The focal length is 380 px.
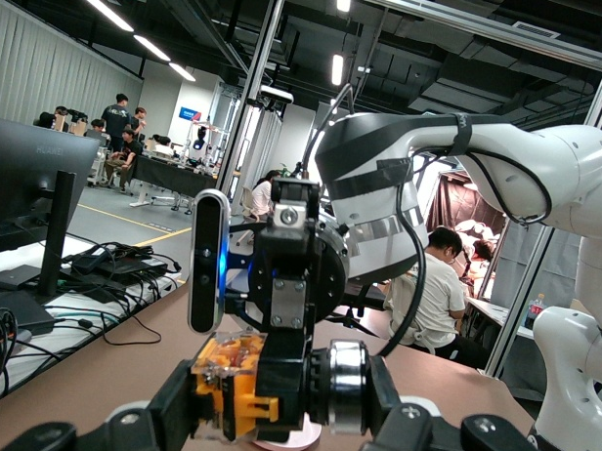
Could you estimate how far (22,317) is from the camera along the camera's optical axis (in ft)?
2.656

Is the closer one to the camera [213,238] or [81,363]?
[213,238]

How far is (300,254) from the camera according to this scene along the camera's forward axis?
0.535 feet

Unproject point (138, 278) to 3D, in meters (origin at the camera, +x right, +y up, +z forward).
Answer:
(-0.505, -0.166, 1.176)

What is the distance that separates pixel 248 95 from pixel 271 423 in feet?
4.356

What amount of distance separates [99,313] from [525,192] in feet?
3.177

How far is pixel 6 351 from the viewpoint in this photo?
67.2cm

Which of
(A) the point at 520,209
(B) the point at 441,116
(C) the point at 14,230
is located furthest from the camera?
(C) the point at 14,230

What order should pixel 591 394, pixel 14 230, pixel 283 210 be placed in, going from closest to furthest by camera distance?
pixel 283 210, pixel 591 394, pixel 14 230

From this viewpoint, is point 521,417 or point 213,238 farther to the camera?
point 521,417

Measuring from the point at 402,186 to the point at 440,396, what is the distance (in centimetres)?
94.9

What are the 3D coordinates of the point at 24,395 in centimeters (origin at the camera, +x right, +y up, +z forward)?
(-47.0, -29.1, 64.3)

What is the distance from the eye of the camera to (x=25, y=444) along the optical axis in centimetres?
9.8

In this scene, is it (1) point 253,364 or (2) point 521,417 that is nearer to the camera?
(1) point 253,364

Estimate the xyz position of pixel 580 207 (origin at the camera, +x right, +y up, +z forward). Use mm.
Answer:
(369, 24, 491)

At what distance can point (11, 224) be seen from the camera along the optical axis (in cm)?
88.4

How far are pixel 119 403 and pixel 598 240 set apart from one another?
2.790 ft

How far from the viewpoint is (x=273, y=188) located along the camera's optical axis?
170mm

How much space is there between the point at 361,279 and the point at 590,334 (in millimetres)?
603

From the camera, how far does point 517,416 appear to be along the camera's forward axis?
1.086 metres

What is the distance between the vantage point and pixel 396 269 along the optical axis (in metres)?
0.363

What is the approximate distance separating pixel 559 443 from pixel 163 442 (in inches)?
33.60

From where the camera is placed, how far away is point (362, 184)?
14.22 inches
